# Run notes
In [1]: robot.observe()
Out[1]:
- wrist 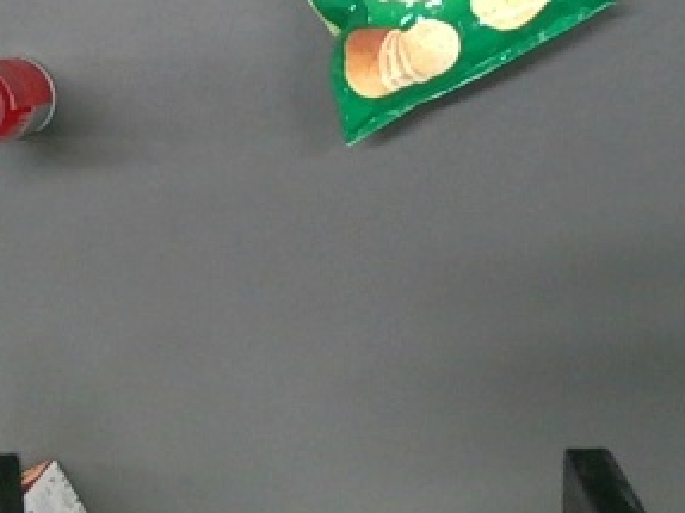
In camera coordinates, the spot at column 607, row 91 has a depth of 56.4 centimeters.
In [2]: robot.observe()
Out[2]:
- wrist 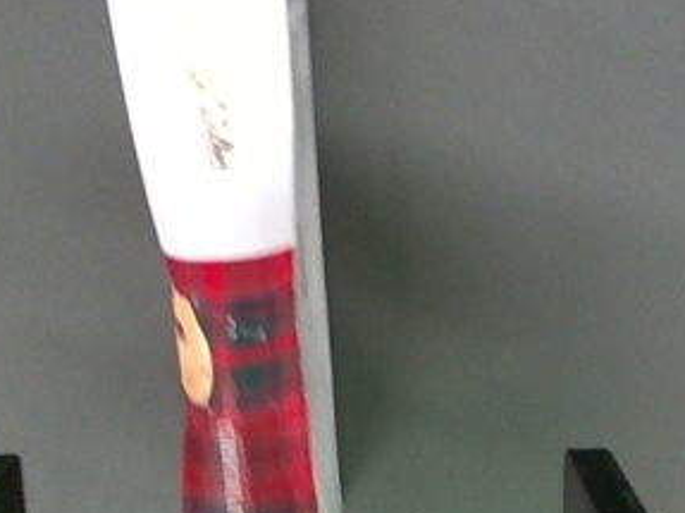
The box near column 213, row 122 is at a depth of 20.7 centimeters.
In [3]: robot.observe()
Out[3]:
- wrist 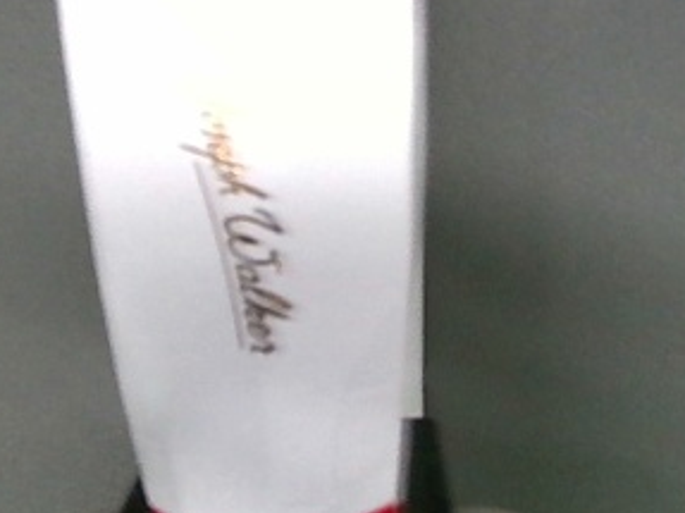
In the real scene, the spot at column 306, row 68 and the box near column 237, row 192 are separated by 1.6 centimeters, point to point.
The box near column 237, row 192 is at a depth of 10.4 centimeters.
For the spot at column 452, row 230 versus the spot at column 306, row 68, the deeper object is the spot at column 452, row 230.
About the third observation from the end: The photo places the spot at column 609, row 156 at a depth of 57.5 centimeters.
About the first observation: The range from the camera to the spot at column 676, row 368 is 61.2 centimeters.
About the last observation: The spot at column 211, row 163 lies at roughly 10.3 centimeters from the camera.
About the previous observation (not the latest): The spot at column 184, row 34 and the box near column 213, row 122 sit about 2.1 centimeters from each other.
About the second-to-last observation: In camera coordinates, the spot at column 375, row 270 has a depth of 34.0 centimeters.
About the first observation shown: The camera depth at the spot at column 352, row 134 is 56.0 centimeters.
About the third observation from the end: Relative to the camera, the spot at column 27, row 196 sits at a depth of 60.2 centimeters.
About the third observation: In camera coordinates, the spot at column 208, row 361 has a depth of 11.3 centimeters.
